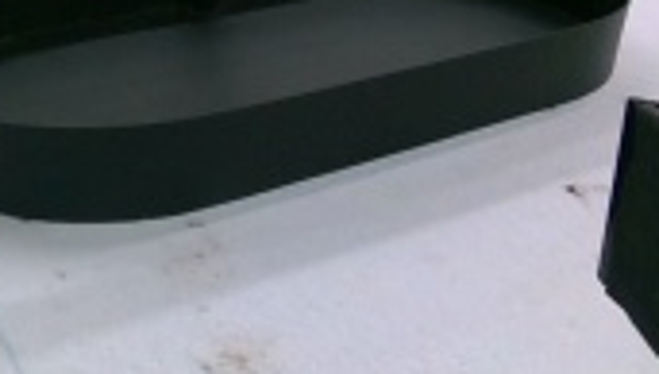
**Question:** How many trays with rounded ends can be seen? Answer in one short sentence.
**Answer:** There is one tray with rounded ends.

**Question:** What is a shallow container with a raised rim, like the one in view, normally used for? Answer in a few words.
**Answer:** Holding or carrying small items

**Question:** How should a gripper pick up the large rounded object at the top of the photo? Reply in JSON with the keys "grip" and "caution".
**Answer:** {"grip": "pinch the raised side wall", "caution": "keep it level so anything inside doesn't spill"}

**Question:** If I'm looking through this camera, how far away is pixel (506, 106), in cm? Round it. Reply in plain English.
**Answer:** Pixel (506, 106) appears at a camera distance of 30cm.

**Question:** What depth would a depth sensor at the camera report for pixel (572, 244), in cm? Round it. Reply in plain English.
**Answer:** The distance from the camera to pixel (572, 244) is 24cm.

**Question:** How far is the tray at pixel (256, 55) from me, looking through this camera, in cm? Round it. Reply in plain English.
**Answer:** Measured from the camera, the tray at pixel (256, 55) is 34cm away.

